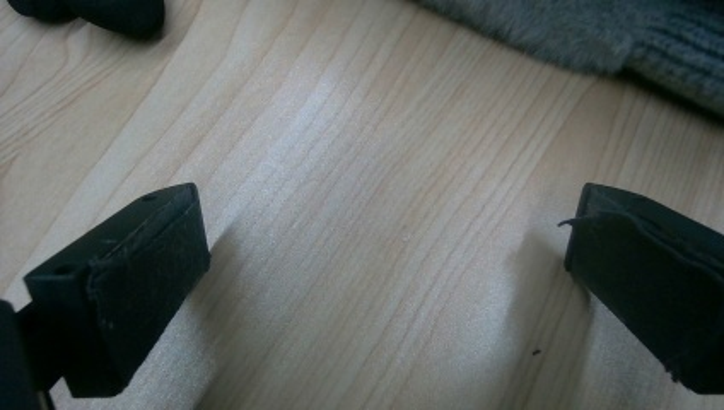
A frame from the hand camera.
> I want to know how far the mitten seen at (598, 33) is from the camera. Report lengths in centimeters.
11.6
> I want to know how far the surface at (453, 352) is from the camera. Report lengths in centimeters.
8.7
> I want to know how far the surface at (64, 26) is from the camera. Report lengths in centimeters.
12.6
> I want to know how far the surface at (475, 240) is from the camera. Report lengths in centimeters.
9.8
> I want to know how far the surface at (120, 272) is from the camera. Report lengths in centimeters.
5.6
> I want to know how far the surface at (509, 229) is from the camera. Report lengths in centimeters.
9.9
